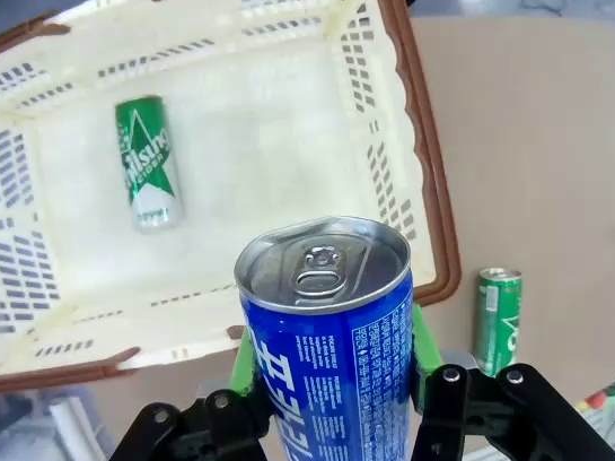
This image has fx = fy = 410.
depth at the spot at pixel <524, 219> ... 47.1 centimetres
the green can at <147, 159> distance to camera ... 37.2 centimetres
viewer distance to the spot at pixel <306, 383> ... 10.8 centimetres
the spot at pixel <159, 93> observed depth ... 41.2 centimetres
